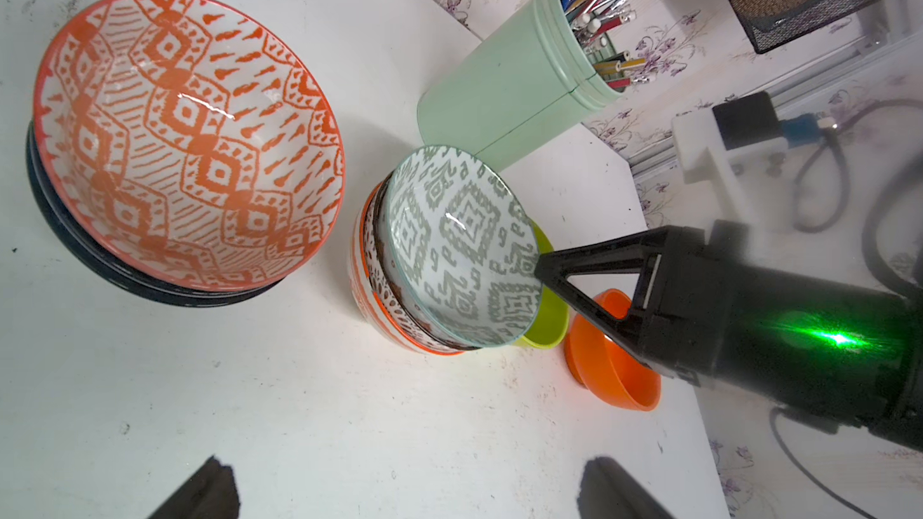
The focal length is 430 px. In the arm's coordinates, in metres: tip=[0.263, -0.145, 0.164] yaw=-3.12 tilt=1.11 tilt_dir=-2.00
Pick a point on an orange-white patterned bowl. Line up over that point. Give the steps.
Orange-white patterned bowl: at (188, 132)
Going straight down, the gripper lands at: (188, 474)
Error right in the image ~ -0.044 m
Error up in the image ~ 0.139 m
Image right, in the arm's axes = (cos(yaw), sin(yaw)) = (cos(-3.12), sin(-3.12)) = (-1.000, -0.022)
Image up, in the arm's axes = (-sin(yaw), cos(yaw)) = (0.022, -1.000)
Move = error right * image right + error up * image up = -0.044 * (-1.000, -0.022) + 0.139 * (0.022, -1.000) = (0.047, -0.138) m
New position = tip + move = (0.263, -0.145) + (0.047, -0.138) = (0.310, -0.283) m
Length of the move = sqrt(0.047**2 + (-0.138)**2) = 0.146 m
Already lined up (within 0.02 m)? 0.146 >= 0.02, so no
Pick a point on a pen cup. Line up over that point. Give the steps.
Pen cup: at (523, 87)
Going straight down, the gripper lands at: (188, 474)
Error right in the image ~ 0.158 m
Error up in the image ~ 0.252 m
Image right, in the arm's axes = (cos(yaw), sin(yaw)) = (cos(-3.12), sin(-3.12)) = (-1.000, -0.022)
Image up, in the arm's axes = (-sin(yaw), cos(yaw)) = (0.022, -1.000)
Move = error right * image right + error up * image up = 0.158 * (-1.000, -0.022) + 0.252 * (0.022, -1.000) = (-0.152, -0.255) m
New position = tip + move = (0.263, -0.145) + (-0.152, -0.255) = (0.111, -0.400) m
Length of the move = sqrt((-0.152)**2 + (-0.255)**2) = 0.297 m
Already lined up (within 0.02 m)? 0.297 >= 0.02, so no
